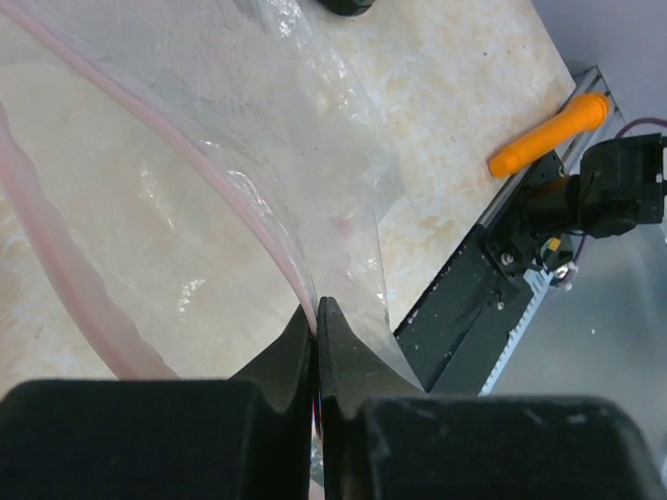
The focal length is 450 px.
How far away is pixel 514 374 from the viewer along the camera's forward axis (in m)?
0.500

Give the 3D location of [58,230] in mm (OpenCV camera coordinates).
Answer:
(-180, -13, 287)

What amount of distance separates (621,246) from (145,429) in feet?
2.499

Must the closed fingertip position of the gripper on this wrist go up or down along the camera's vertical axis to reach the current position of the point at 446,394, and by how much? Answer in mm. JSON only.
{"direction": "down", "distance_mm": 121}

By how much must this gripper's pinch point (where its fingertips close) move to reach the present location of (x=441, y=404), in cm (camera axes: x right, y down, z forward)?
(1.3, -0.8, -11.5)

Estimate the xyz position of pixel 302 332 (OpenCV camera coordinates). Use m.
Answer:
(-0.008, 0.021, 0.112)

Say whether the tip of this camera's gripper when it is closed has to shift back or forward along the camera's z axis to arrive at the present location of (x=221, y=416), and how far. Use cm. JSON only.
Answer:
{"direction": "back", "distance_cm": 11.6}

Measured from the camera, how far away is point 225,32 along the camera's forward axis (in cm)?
37.1

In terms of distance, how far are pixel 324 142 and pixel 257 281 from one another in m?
0.144

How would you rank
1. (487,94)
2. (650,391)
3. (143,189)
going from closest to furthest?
1. (143,189)
2. (487,94)
3. (650,391)

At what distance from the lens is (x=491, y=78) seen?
0.554 meters

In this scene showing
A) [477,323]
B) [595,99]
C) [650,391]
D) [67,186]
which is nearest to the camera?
[67,186]

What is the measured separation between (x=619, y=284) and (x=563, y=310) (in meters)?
0.147

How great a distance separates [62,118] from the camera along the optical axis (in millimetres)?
296

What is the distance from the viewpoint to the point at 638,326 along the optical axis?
0.658 m

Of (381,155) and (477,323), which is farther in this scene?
(477,323)

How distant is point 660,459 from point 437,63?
2.053 feet

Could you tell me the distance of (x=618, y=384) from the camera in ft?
1.995

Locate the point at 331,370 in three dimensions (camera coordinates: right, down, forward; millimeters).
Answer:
(0, 23, 88)

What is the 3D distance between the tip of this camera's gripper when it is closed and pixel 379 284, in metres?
0.276

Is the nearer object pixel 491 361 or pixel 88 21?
pixel 88 21

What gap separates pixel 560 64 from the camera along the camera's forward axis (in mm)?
648

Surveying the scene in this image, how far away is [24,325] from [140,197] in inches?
4.29

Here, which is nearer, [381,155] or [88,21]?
[88,21]

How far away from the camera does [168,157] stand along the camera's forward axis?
326 mm

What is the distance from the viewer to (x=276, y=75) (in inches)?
15.43

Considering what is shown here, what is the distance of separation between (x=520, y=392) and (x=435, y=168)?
0.264m
